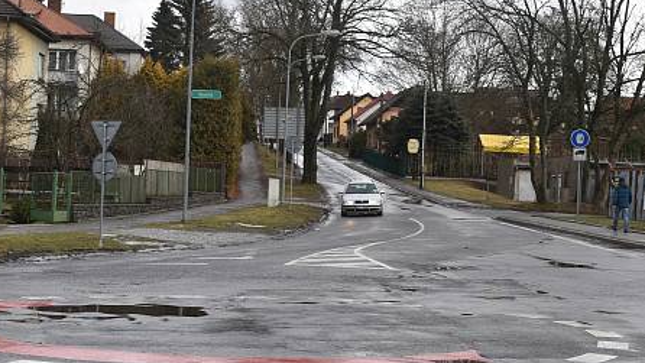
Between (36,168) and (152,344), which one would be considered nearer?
(152,344)

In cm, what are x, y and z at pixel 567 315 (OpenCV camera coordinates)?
(315, 173, 1229)

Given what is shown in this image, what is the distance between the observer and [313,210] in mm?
44801

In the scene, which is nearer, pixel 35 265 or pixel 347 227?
pixel 35 265

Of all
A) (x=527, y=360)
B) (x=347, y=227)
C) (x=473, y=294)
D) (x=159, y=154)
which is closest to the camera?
(x=527, y=360)

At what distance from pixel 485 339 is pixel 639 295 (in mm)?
5829

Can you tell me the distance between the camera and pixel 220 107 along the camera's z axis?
53.5m

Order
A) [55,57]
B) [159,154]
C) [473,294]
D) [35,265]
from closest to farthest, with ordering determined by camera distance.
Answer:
[473,294] → [35,265] → [159,154] → [55,57]

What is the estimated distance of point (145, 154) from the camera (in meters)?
47.0

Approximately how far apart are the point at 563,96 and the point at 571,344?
4639cm

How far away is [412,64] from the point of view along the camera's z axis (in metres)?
55.7

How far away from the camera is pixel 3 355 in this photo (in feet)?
27.7

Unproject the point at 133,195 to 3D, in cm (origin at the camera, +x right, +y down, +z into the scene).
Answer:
(-775, 60, 3837)

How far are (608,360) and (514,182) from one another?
2359 inches

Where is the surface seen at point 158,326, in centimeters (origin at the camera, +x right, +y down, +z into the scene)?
(-183, 161, 1045)

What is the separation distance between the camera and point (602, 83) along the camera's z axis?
158 ft

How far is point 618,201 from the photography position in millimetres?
32368

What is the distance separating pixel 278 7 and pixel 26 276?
4626 centimetres

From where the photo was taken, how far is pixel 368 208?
142 feet

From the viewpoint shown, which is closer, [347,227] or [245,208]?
[347,227]

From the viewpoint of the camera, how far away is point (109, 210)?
35298 millimetres

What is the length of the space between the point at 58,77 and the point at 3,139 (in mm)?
19880

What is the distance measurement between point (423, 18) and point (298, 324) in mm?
47717
